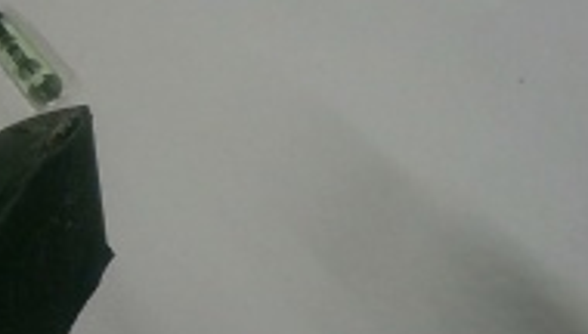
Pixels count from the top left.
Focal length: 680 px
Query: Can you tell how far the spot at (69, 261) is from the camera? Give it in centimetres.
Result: 8.9 centimetres.
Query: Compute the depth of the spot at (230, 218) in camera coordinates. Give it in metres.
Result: 0.160 metres.
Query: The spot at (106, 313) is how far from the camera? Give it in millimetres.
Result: 157 millimetres.
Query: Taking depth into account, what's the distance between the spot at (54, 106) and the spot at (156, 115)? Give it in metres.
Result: 0.035 metres.
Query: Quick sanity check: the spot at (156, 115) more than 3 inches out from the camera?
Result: Yes.
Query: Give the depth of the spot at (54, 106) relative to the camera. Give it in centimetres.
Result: 19.6 centimetres.
